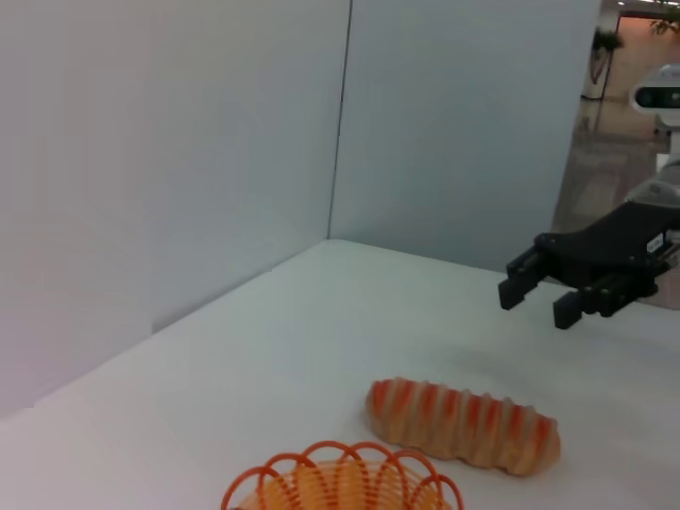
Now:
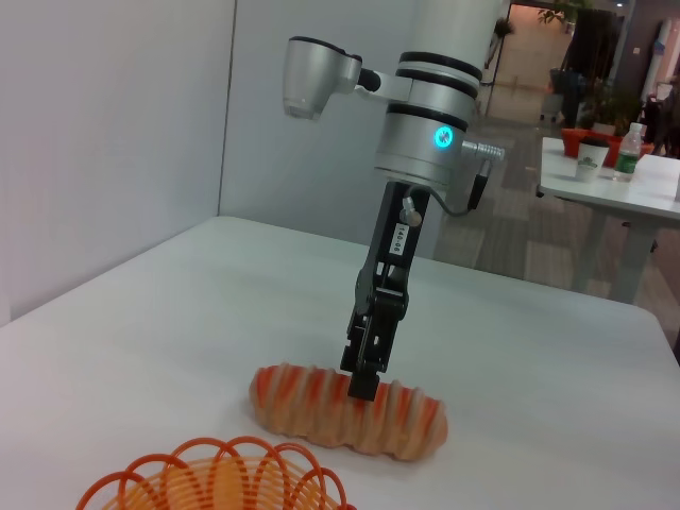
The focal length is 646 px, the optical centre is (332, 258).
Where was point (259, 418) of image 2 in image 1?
[376, 428]
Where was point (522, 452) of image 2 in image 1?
[637, 472]
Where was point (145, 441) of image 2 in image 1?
[273, 444]
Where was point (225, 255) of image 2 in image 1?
[336, 275]
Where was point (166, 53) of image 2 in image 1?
[285, 90]
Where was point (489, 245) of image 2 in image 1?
hidden
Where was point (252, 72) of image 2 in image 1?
[361, 103]
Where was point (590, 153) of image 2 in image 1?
out of view
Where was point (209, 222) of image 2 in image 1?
[322, 245]
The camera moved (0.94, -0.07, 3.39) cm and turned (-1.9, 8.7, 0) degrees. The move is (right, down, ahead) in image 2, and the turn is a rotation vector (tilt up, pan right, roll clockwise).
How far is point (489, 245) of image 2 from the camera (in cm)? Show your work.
In image 1: hidden, so can't triangulate
Depth by eye ≈ 279.7 cm
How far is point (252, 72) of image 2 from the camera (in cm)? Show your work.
In image 1: (361, 103)
Lens distortion: small
With the camera's turn undone = (361, 103) rotated by (1.9, -8.7, 0) degrees = (262, 79)
Shift in x = 262 - 252 = 10 px
Pixels from centre = 262 - 332 = -70 px
Depth = (focal length · move right - pixels from centre · move ahead) / shift = (646 · 0.94 - (-70) · 3.39) / 10 = (607.24 - (-237.3)) / 10 = 844.54 / 10 = 84.5 cm
